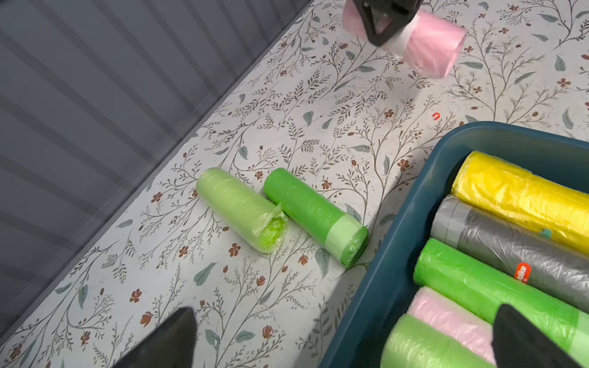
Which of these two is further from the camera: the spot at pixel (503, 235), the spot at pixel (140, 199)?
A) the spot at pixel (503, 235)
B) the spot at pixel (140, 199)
B
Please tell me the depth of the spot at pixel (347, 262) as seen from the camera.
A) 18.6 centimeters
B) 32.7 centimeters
B
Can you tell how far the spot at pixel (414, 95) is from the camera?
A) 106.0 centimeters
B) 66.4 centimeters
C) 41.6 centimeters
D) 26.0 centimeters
C
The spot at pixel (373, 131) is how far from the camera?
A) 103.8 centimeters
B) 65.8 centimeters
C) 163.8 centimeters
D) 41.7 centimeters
D
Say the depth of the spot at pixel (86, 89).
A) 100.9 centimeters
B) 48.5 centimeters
B
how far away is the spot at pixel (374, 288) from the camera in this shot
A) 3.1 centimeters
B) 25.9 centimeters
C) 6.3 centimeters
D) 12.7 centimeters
B
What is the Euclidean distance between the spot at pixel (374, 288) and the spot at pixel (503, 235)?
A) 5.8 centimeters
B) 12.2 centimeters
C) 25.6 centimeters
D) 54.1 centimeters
B
